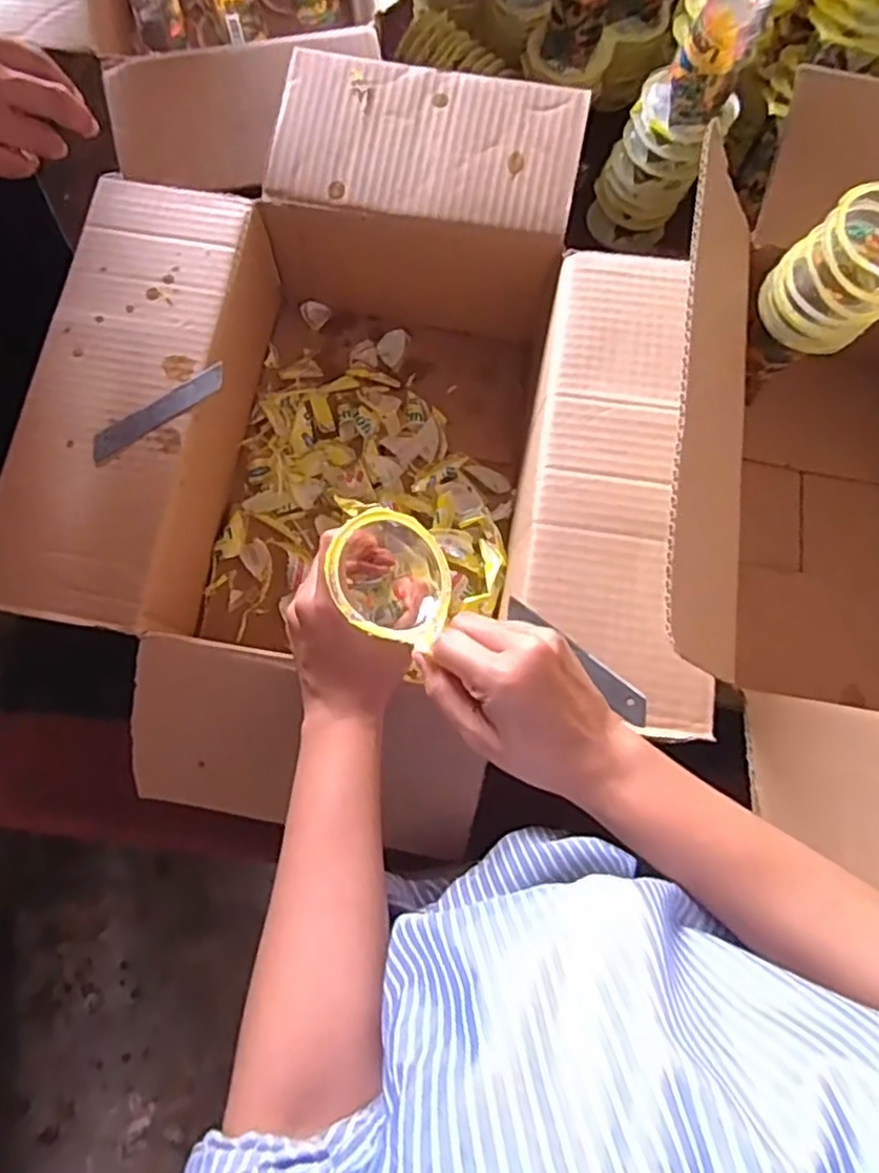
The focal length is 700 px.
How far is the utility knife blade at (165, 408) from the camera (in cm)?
47.3
